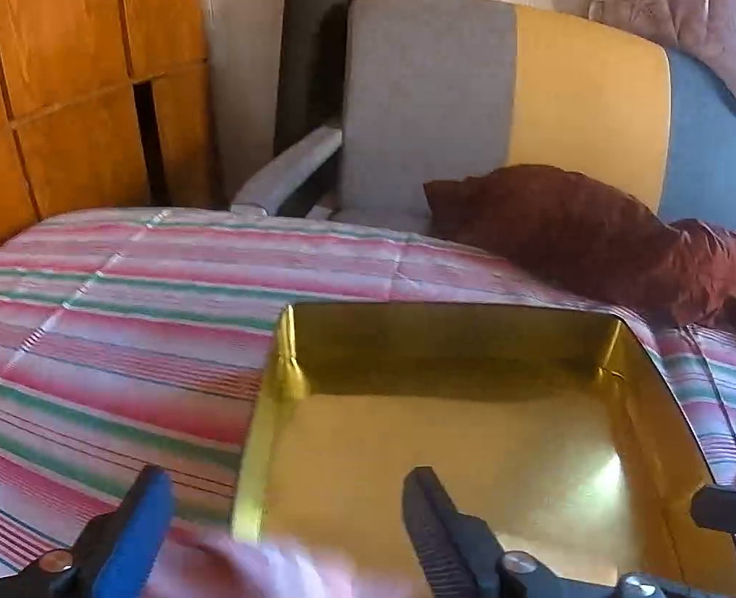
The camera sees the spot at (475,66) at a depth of 86.0 cm.
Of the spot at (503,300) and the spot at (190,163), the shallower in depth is the spot at (503,300).
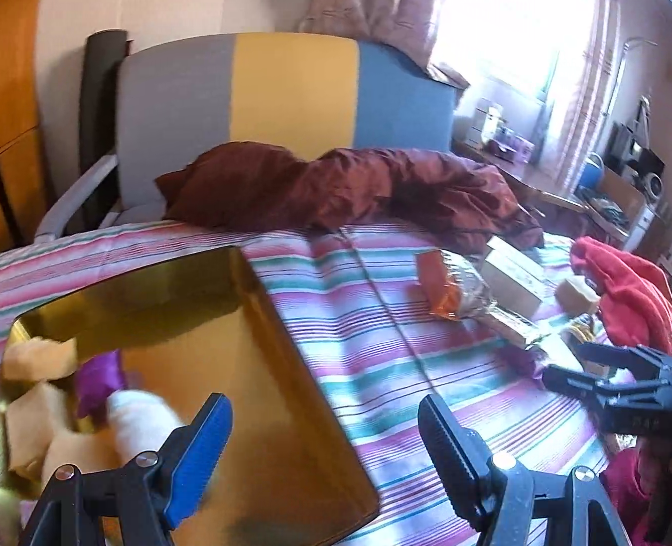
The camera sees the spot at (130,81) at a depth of 65.1 cm.
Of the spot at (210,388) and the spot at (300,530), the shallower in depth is the spot at (300,530).
